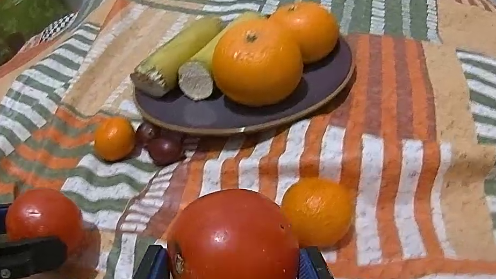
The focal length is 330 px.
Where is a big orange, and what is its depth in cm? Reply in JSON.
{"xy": [256, 66], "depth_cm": 21.3}
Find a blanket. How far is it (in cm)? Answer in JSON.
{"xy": [468, 171], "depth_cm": 16.4}
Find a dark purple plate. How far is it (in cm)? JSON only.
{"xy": [214, 115], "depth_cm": 25.2}
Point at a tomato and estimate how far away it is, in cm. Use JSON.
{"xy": [232, 244], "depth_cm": 10.2}
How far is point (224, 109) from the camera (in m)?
0.257
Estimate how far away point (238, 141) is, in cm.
23.4
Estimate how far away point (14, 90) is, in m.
0.353
